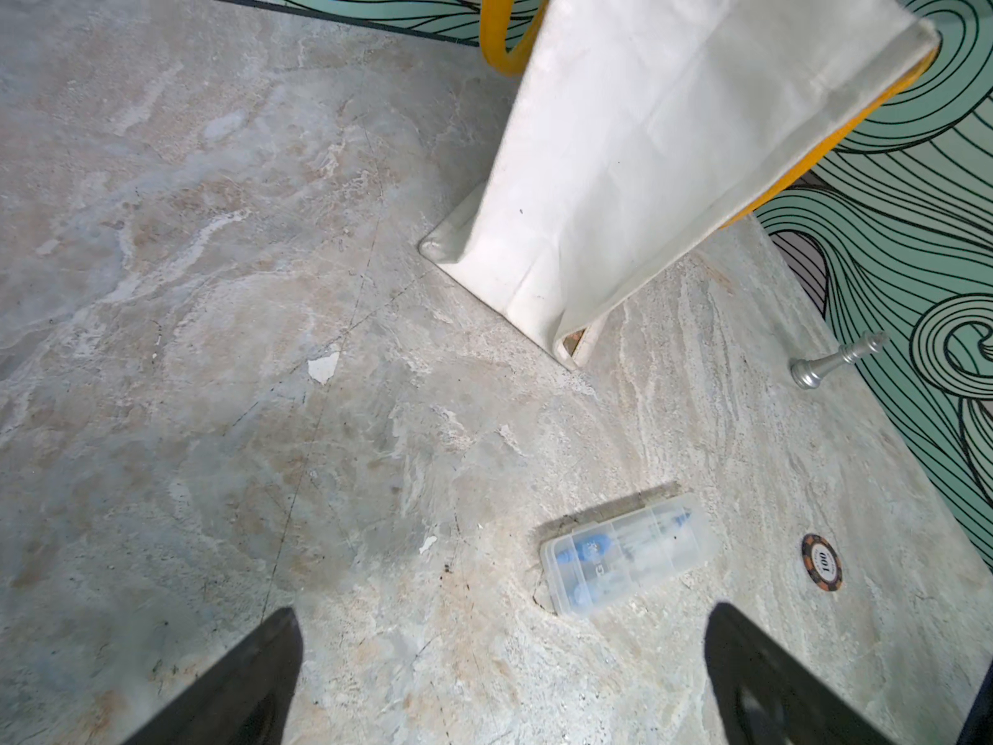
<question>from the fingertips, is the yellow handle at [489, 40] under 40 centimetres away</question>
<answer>Yes.</answer>
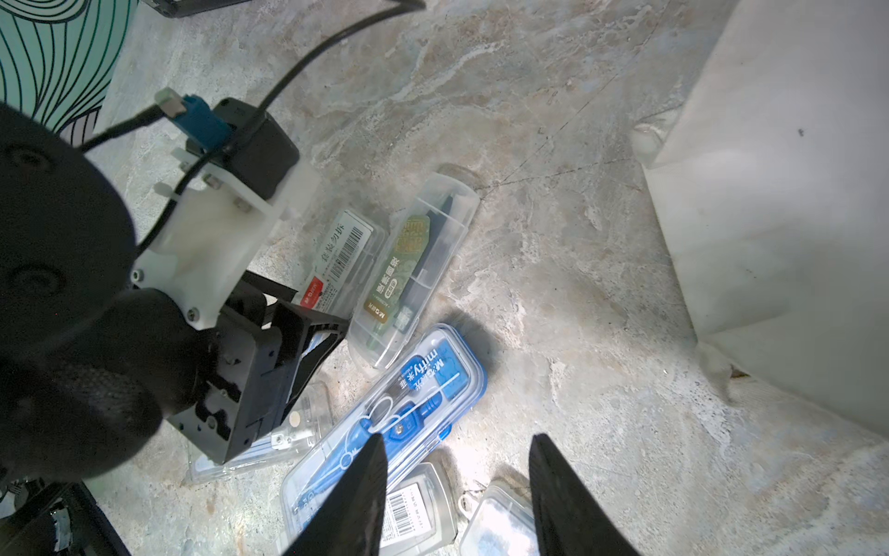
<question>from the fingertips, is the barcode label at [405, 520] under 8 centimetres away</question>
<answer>No.</answer>
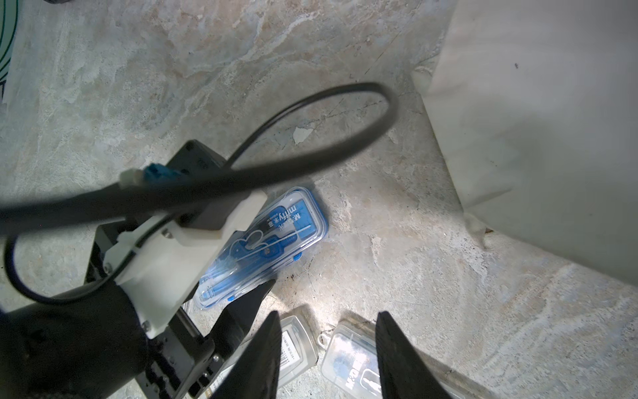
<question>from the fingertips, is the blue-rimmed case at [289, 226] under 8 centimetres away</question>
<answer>No.</answer>
